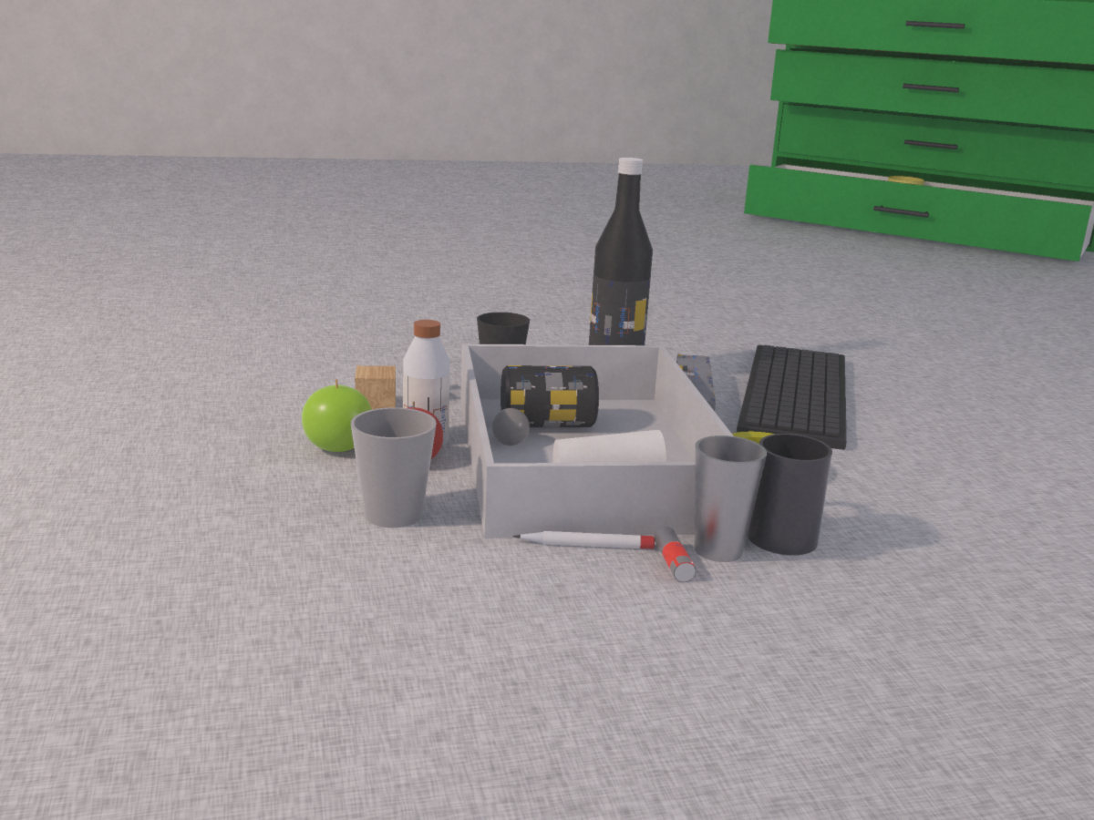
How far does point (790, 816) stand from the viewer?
687 mm

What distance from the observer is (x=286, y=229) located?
7.564 feet

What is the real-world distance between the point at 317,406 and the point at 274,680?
42.2 cm

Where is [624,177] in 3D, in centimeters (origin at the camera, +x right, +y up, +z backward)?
(9.8, 29.6, -136.2)

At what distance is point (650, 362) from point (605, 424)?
0.123 m

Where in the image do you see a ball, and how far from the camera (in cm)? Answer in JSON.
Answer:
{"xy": [510, 426], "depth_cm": 120.9}

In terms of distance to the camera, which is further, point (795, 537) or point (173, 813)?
point (795, 537)

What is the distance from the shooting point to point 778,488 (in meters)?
1.003

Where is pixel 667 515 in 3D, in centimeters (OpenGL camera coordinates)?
(11.7, -10.2, -104.1)

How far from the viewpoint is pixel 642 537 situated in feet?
3.330

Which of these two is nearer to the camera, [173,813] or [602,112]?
[173,813]

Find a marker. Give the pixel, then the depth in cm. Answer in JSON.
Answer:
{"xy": [591, 539], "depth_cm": 101.1}

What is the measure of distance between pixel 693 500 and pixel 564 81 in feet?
8.660

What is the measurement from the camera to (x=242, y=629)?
33.74 inches

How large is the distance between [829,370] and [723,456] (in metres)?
0.554

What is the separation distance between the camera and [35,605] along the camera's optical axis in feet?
2.868

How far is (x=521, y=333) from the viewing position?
4.612ft

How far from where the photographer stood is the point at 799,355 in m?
1.581

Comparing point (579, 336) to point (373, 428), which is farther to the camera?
point (579, 336)
